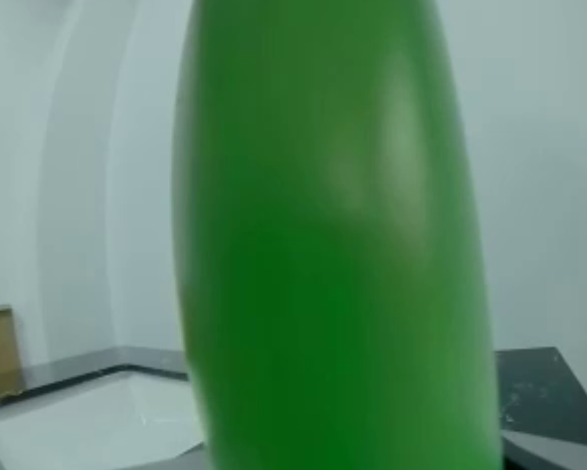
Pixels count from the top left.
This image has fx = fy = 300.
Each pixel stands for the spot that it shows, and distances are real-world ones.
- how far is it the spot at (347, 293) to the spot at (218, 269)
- 2.2 centimeters.
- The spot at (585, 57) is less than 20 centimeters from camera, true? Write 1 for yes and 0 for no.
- 0
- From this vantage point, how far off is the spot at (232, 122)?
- 5.2 centimeters.
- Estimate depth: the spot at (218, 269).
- 5.1 centimeters.
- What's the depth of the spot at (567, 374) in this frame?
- 17.0 centimeters.
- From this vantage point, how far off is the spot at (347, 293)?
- 4.2 centimeters.
